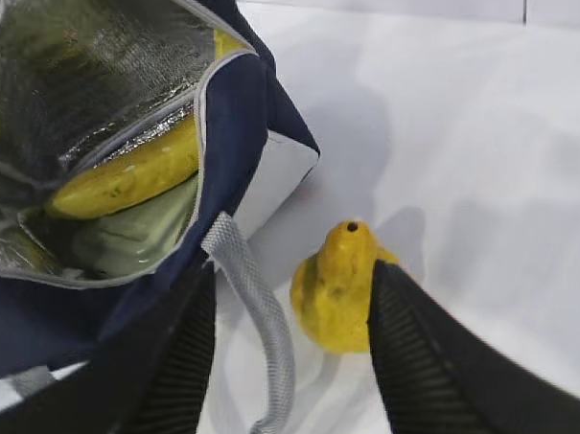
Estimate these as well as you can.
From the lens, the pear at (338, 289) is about 0.27 m away.
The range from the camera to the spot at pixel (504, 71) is 0.41 m.
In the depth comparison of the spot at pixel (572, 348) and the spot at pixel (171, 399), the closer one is the spot at pixel (171, 399).
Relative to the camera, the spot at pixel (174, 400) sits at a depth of 0.09 m.
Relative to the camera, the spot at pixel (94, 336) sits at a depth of 0.24 m.
